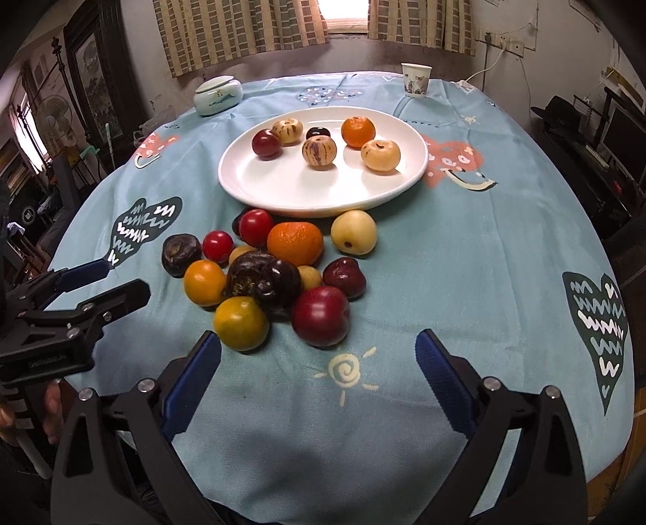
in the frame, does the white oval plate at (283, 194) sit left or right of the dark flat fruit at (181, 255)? right
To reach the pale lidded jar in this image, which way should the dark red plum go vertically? up
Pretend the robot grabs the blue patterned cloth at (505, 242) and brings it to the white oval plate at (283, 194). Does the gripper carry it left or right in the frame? left
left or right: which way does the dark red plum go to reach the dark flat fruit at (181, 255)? left
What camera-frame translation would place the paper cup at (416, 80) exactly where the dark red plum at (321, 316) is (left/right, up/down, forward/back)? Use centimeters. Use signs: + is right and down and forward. [-21.9, 45.0, -26.9]
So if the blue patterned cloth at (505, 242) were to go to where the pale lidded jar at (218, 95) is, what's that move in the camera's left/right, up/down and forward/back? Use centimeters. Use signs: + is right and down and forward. [-43.9, -39.7, 27.6]
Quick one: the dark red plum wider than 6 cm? no
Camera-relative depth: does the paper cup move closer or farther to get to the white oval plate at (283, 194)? closer
